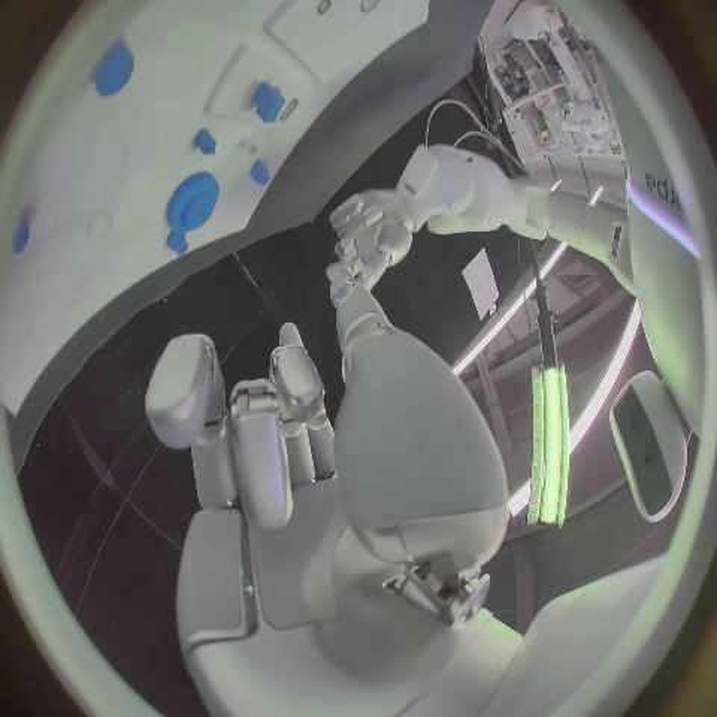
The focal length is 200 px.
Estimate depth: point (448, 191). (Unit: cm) 20.3 cm
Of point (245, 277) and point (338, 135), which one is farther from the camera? Point (245, 277)
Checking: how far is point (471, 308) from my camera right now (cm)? 109.6 cm
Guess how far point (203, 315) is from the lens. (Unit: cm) 66.1 cm
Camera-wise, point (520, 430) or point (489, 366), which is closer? Point (520, 430)
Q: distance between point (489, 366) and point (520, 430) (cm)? 88.9 cm
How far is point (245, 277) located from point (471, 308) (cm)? 125.2 cm
